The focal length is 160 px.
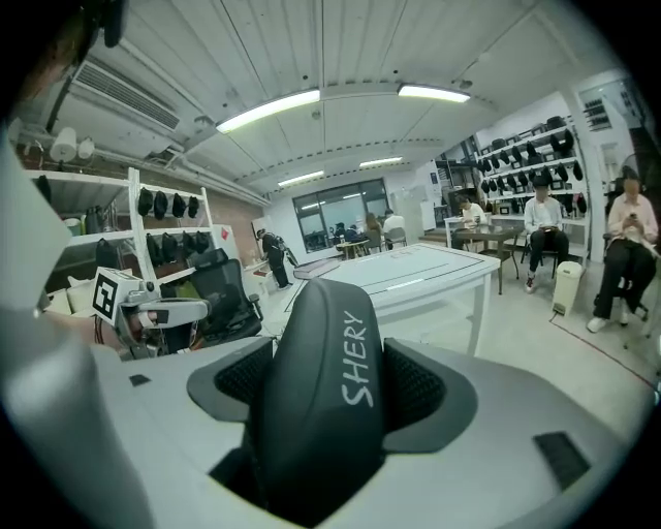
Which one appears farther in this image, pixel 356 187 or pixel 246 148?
pixel 356 187

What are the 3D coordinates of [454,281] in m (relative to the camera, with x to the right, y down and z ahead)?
(0.378, 0.060, 0.392)

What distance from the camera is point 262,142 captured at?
2290 mm

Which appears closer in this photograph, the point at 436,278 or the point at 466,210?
the point at 436,278

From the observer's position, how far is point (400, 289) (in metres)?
0.438

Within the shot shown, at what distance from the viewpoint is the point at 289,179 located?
3.741 metres

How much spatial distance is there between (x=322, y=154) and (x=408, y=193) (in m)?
3.402

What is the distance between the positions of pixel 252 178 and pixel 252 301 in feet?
11.567

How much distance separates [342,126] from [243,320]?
3494 millimetres

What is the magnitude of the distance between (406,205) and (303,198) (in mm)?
3639

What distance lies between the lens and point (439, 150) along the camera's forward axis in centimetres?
347.4

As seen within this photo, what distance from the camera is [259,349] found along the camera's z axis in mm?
76

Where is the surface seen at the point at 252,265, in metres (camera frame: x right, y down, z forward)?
(-1.689, 0.071, 3.211)

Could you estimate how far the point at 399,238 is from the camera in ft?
11.482

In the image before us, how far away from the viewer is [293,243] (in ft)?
17.380

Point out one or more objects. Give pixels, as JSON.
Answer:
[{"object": "black oblong case", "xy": [325, 382]}]

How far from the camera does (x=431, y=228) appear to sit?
5.188 meters

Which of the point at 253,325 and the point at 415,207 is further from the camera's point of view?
the point at 415,207
